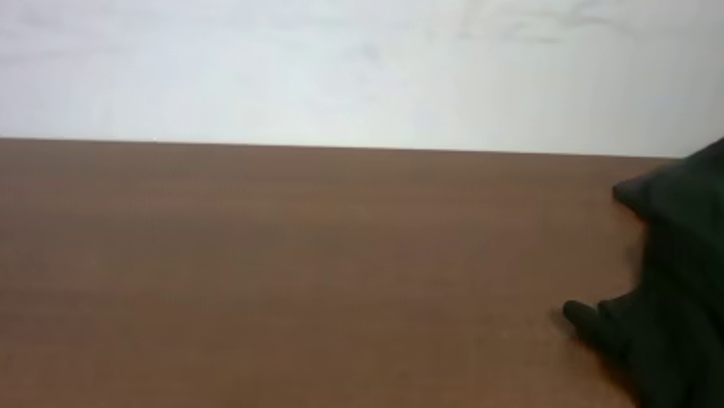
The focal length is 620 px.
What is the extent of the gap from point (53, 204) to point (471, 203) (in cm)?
35.0

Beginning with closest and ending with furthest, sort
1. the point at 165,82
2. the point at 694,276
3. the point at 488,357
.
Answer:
the point at 488,357 < the point at 694,276 < the point at 165,82

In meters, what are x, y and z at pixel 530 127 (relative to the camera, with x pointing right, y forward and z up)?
(0.171, 0.605, 0.077)

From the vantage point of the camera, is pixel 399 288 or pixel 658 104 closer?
pixel 399 288

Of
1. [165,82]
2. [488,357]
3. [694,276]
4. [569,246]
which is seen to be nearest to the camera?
[488,357]

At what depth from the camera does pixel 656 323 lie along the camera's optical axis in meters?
0.357

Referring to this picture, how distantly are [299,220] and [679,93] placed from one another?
15.11 inches

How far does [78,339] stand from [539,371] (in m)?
0.275

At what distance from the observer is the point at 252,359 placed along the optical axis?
0.365 m

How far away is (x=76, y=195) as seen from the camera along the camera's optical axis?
56.6cm

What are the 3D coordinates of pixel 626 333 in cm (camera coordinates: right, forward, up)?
(16.1, 35.2, -7.9)

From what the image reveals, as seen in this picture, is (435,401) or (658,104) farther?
(658,104)

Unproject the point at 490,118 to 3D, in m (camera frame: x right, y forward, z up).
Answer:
(0.130, 0.607, 0.086)

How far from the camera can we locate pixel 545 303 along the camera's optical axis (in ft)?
1.290

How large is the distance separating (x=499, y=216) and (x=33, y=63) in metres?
0.477

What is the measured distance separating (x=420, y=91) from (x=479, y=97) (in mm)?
58

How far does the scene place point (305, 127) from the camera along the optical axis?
641 millimetres

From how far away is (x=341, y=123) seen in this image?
0.633 metres

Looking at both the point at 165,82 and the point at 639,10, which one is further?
the point at 165,82

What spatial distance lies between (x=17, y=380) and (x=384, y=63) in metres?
0.392

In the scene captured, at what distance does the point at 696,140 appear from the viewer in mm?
585

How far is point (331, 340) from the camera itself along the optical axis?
375mm

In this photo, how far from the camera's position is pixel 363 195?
1.782 feet
